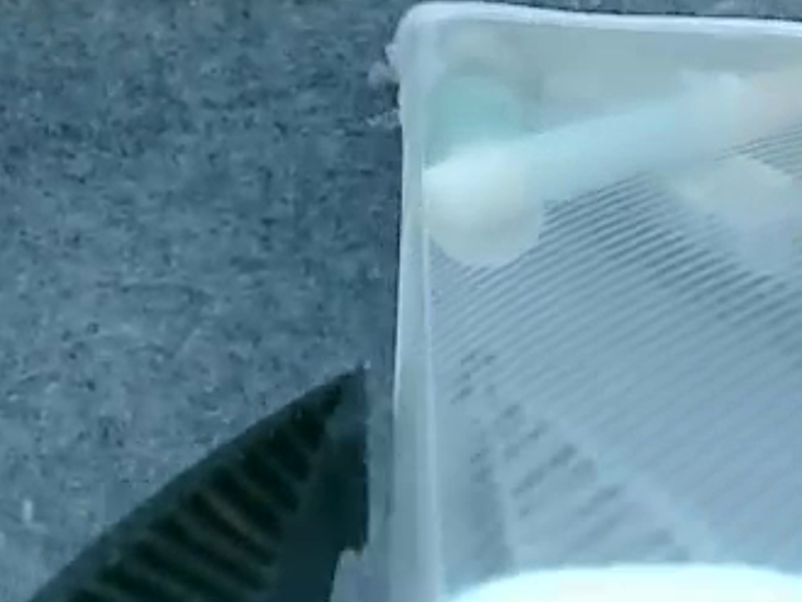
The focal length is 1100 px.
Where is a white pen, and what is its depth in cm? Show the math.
Position in the image: (600, 152)
Edges: (428, 230), (782, 68)
Size in pixels = sqrt((782 - 428)^2 + (230 - 68)^2) = 389 px
Real size: about 9.7 cm
Depth = focal length * real size / size in pixels = 1100 * 9.7 / 389 = 27.4 cm
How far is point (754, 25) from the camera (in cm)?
27.2
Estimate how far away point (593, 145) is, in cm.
26.3
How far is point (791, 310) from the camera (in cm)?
25.3
